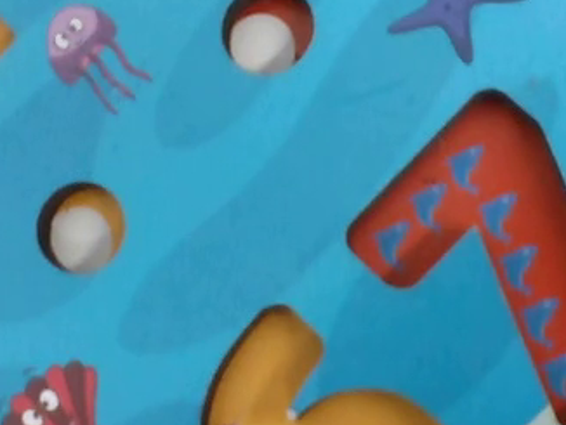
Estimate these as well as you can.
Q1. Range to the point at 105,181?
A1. 0.141 metres

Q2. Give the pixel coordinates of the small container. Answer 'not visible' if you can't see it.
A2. not visible

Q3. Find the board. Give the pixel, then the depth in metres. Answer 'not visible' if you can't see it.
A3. 172,198, 0.139 metres

